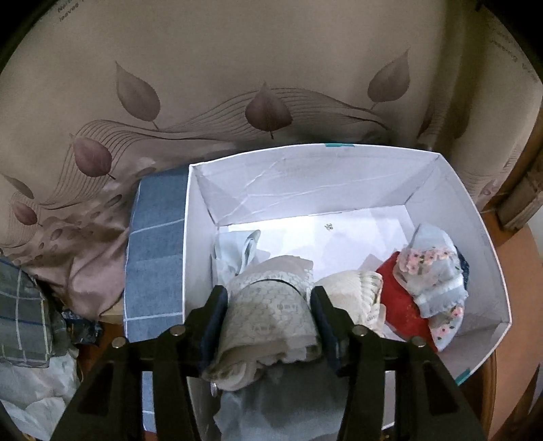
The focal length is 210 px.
Input: Which is nearer to the camera, would you say: point (243,229) or point (193,92)? Reply in plain English.
Output: Point (193,92) is in front.
Input: Which is nearer to the camera, would you say: point (354,224) or point (205,104)? Reply in plain English.
Output: Point (205,104) is in front.
Input: How far do you reckon point (273,200) is from point (193,92)? Reply in plain English.
Output: About 0.159 m.
Input: What depth does the camera see point (171,133) at? Reply in plain English.
Output: I'd say 0.246 m.
Input: How far into the scene is point (273,200), counting from the camera? Reply in plain English.
Output: 0.243 m, roughly.
Input: Work out how far point (285,250) is from the camera's viewpoint. Reply in plain English.
Output: I'd estimate 0.257 m.
Input: Calculate the distance from point (171,133) to point (205,104). Reply in plain English.
Output: The distance is about 0.076 m.
